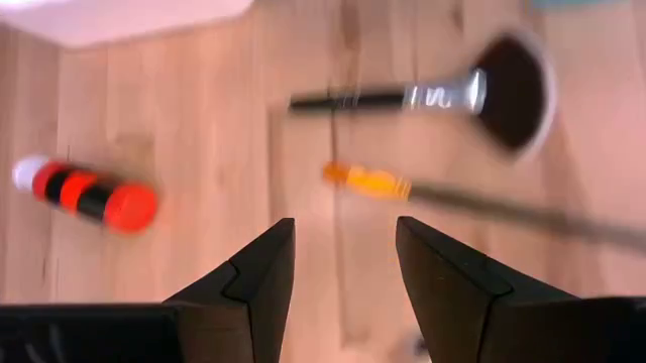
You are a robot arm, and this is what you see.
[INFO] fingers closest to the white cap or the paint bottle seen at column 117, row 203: the paint bottle
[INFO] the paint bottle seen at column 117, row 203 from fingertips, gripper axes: left: 14.0 cm, down: 3.1 cm, forward: 9.3 cm
